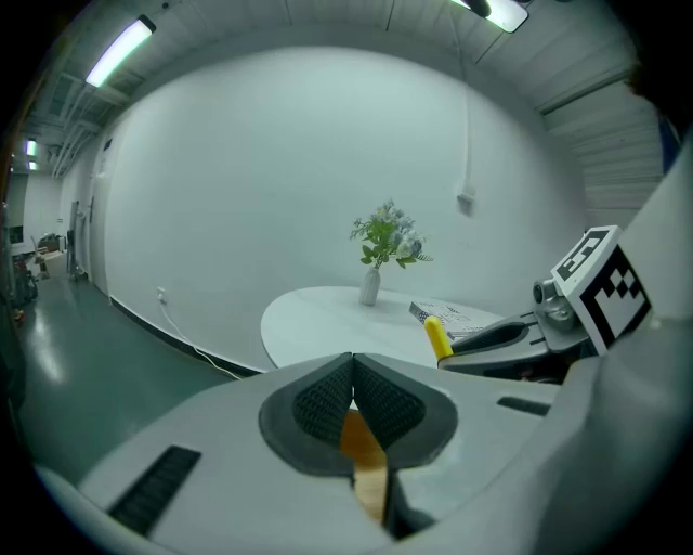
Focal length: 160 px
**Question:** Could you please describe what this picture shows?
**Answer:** A wide-angle view over a gripper with dark textured jaws shows a pale rounded table bearing a vase of flowers and a flat patterned item, in front of a plain wall, with a second gripper-like device carrying black-and-white markers on the right.

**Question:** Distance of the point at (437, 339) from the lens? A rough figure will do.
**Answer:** Roughly 15 centimeters

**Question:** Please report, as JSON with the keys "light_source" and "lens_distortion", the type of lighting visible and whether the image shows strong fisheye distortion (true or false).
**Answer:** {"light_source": "ceiling lights", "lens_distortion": true}

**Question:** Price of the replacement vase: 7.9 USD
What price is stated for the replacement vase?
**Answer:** The stated price is 7.9 USD.

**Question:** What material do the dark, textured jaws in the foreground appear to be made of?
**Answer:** They appear to be made of rubber or a flexible plastic.

